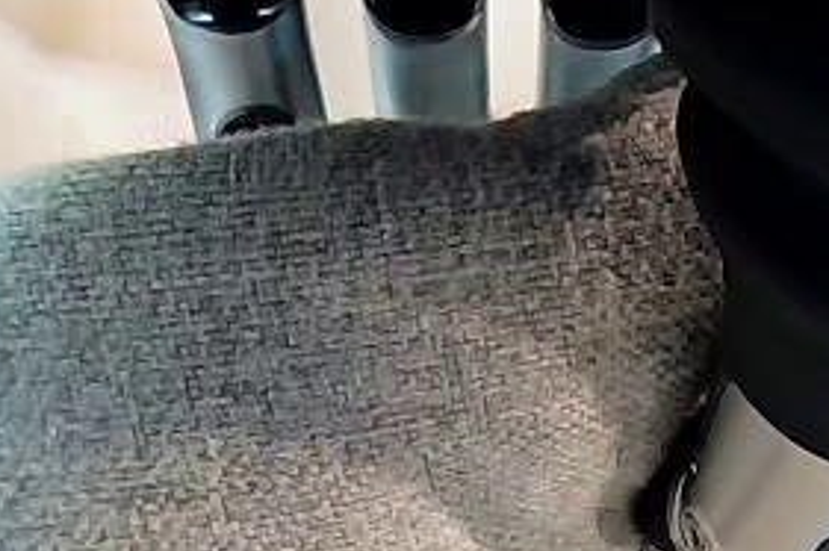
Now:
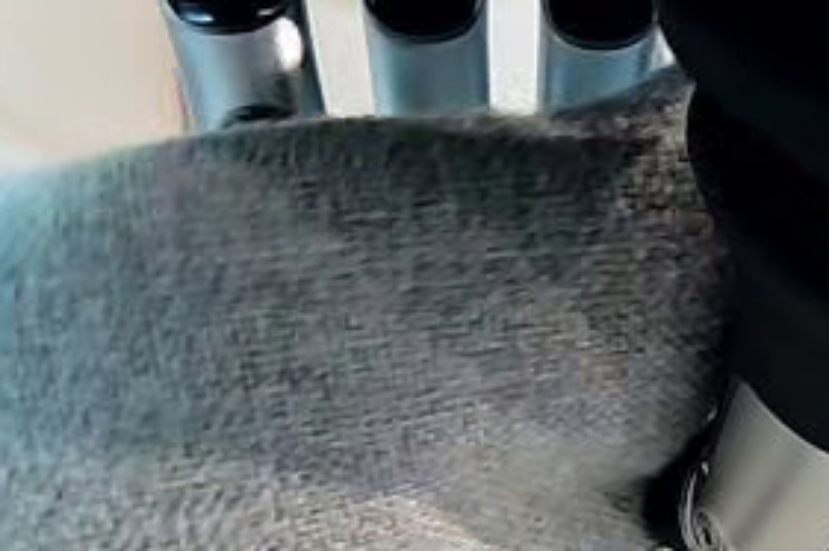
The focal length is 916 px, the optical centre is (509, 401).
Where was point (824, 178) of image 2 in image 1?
on the gripper
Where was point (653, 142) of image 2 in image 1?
on the gripper
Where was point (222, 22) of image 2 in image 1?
on the gripper
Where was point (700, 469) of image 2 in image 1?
on the gripper
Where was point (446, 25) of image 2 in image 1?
on the gripper
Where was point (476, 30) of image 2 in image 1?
on the gripper
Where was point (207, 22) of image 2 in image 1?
on the gripper
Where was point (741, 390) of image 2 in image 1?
on the gripper
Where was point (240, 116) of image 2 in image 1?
on the gripper
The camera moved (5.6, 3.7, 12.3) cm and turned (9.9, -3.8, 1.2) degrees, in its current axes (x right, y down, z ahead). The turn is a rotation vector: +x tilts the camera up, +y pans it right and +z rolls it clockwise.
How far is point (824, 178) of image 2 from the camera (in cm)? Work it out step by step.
Match in image 1: it moves with the camera, so can't triangulate
Depth: about 6.1 cm
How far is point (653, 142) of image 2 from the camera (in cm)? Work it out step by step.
Match in image 1: it moves with the camera, so can't triangulate
Depth: about 7.8 cm
